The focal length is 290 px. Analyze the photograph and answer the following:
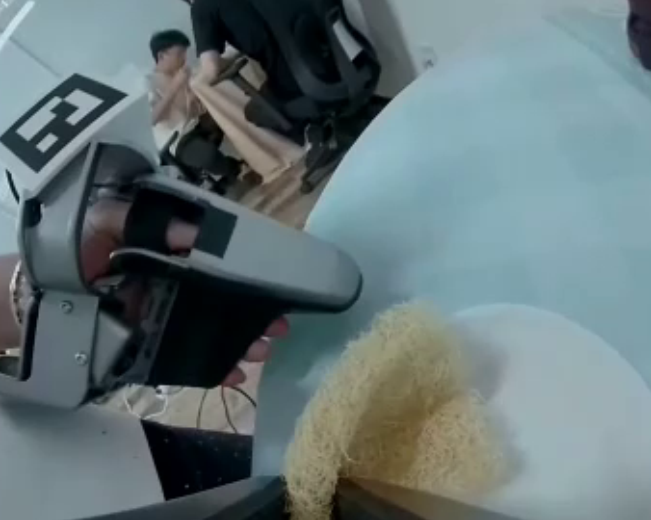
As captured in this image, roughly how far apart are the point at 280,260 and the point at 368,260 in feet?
0.243

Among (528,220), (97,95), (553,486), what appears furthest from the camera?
(528,220)

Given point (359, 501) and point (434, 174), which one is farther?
point (434, 174)

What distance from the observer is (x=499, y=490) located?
0.291ft

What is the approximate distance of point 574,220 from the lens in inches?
5.01

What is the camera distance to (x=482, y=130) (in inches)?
7.78

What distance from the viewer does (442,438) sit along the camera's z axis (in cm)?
10.1

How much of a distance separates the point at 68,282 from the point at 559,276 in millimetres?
204

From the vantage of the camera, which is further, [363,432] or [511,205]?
[511,205]

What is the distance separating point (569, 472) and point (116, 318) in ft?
0.614

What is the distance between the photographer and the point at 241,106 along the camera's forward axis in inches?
63.71

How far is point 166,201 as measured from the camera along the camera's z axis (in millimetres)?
116

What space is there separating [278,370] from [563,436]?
148 mm

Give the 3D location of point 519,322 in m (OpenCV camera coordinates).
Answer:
(0.076, 0.021, 0.102)

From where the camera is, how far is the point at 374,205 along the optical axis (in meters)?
0.206

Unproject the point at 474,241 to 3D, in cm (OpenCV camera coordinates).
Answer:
(7.9, -1.2, 15.0)

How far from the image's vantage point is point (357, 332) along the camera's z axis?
0.506 feet
